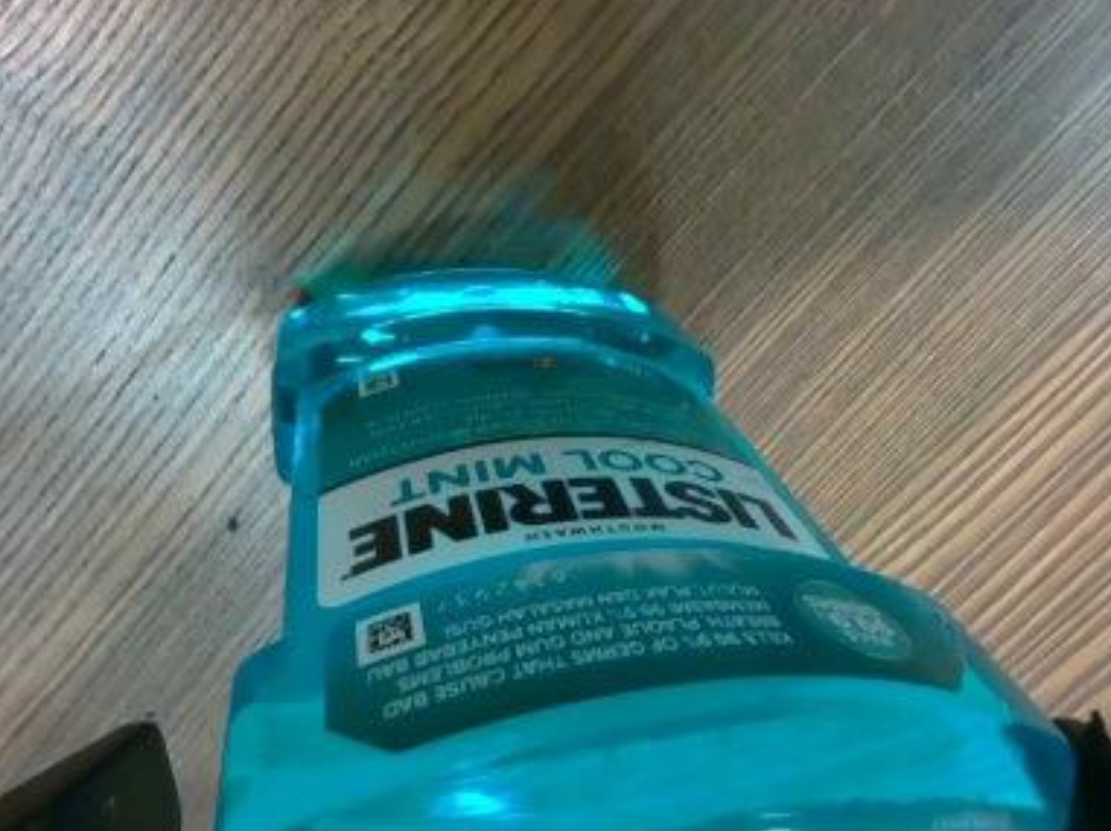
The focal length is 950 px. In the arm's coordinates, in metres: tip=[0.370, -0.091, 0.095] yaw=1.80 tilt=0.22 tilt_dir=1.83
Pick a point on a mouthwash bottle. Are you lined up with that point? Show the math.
Mouthwash bottle: at (619, 736)
Where the gripper would land: (480, 372)
Error right in the image ≈ -0.002 m
Error up in the image ≈ 0.022 m (measured parallel to the ground, though from here the point appears below the landing spot)
Image right, in the arm's axes = (cos(yaw), sin(yaw)) = (cos(1.80), sin(1.80)) = (-0.227, 0.974)
Image up, in the arm's axes = (-sin(yaw), cos(yaw)) = (-0.974, -0.227)
Move = error right × image right + error up × image up = -0.002 × (-0.227, 0.974) + 0.022 × (-0.974, -0.227) = (-0.021, -0.007) m
Goal = tip + move = (0.370, -0.091) + (-0.021, -0.007) = (0.349, -0.098) m
Distance to move = √((-0.021)² + (-0.007)²) = 0.022 m
Lined up (within 0.02 m)? 0.022 ≥ 0.02, so no
